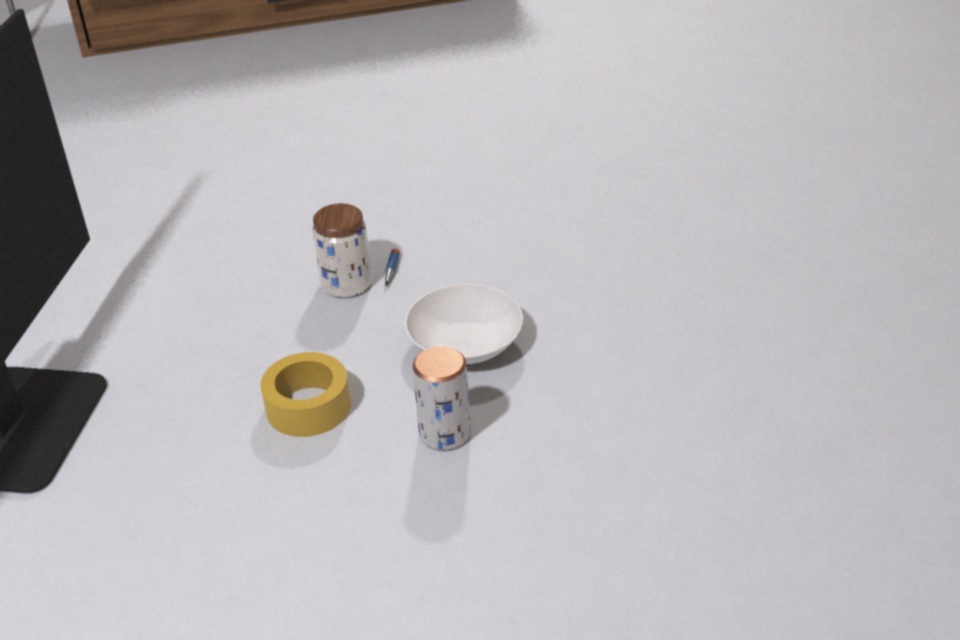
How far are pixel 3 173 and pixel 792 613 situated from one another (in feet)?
3.51

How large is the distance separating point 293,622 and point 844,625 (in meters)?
0.59

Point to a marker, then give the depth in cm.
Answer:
(391,264), 181.8 cm

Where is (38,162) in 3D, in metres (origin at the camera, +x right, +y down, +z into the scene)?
(-0.576, -0.206, 1.583)

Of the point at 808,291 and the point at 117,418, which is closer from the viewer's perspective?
the point at 117,418

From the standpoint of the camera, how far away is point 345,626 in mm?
1322

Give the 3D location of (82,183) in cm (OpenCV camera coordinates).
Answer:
(-67.6, -23.2, 206.2)

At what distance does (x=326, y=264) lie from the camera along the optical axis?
174.5 centimetres

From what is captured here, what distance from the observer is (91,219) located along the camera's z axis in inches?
77.69

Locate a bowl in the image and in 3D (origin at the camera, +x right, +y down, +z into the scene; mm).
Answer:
[465,320], at (-21, 1, 1722)

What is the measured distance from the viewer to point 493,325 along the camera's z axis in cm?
170.6

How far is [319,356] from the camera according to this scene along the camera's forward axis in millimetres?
1606

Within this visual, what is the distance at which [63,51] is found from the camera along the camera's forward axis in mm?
2463

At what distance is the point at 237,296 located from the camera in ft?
5.89

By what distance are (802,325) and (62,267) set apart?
3.369 ft

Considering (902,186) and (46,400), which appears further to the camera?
(902,186)

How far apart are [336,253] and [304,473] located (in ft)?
1.18

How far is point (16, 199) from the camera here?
1.53m
